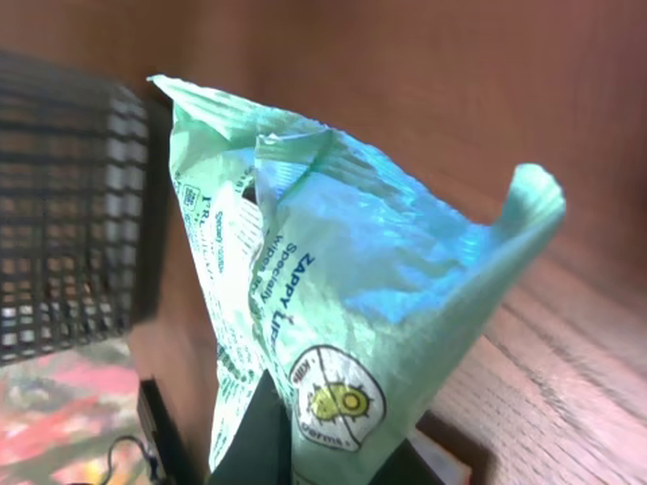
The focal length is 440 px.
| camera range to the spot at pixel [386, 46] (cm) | 24.7 |
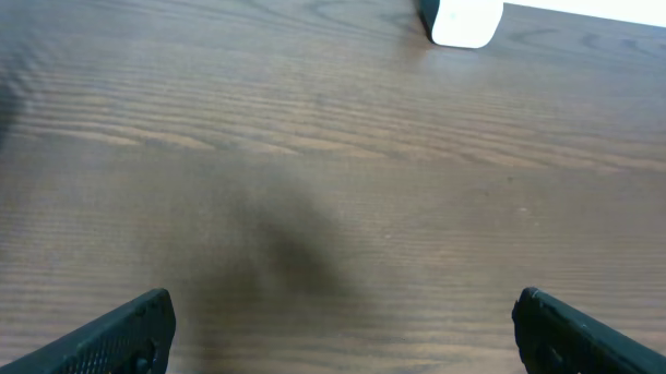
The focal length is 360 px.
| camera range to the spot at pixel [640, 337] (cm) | 28.3 |
